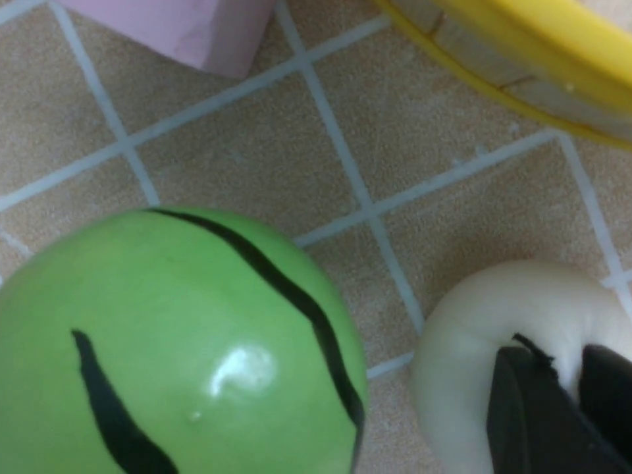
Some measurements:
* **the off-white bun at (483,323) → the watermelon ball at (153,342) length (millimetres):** 66
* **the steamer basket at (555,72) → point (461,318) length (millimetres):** 60
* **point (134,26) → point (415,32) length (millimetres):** 57
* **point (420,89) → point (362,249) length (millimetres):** 41
